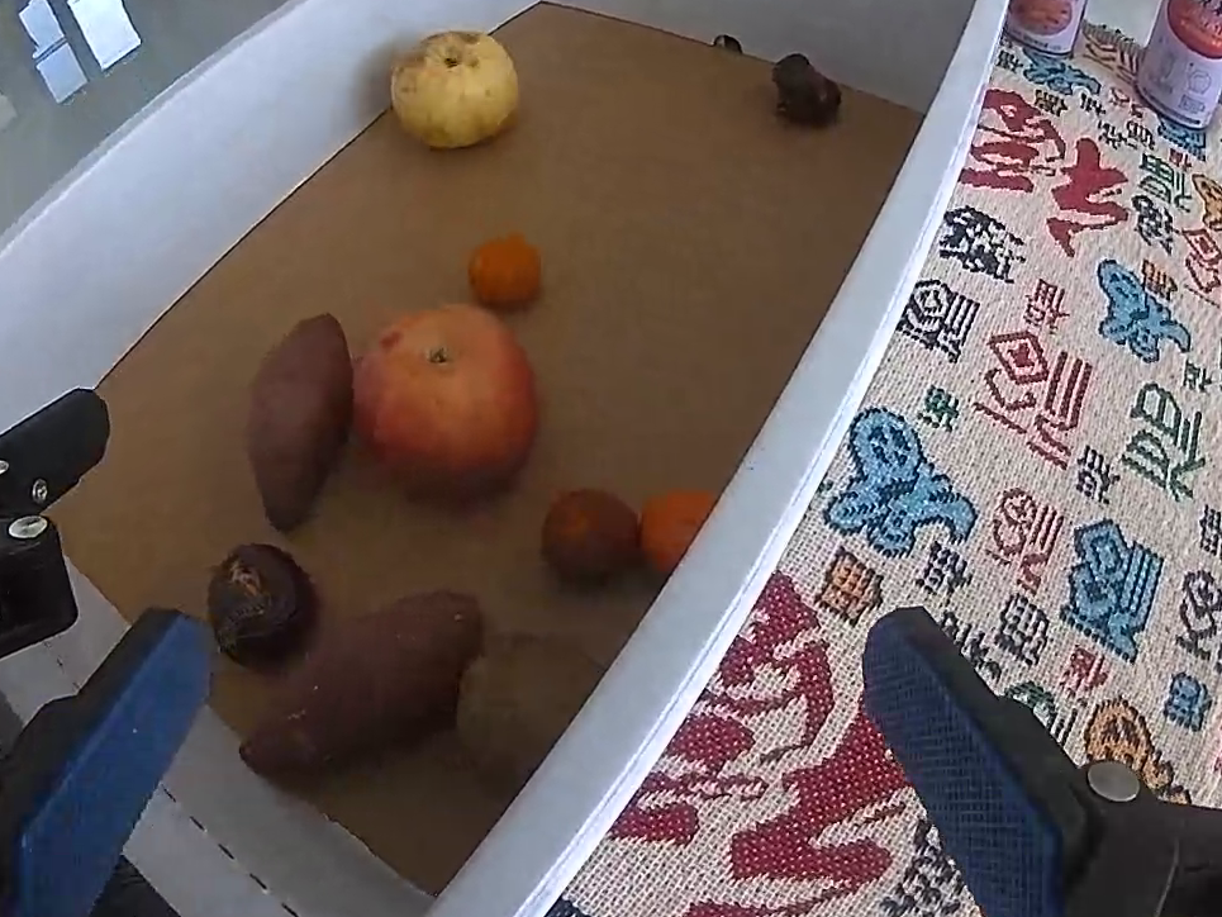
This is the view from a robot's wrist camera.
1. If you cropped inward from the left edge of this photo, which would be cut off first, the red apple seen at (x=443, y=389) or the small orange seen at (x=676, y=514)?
the red apple
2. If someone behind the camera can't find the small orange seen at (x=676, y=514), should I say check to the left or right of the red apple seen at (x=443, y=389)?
right
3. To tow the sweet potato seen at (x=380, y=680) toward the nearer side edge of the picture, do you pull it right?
no
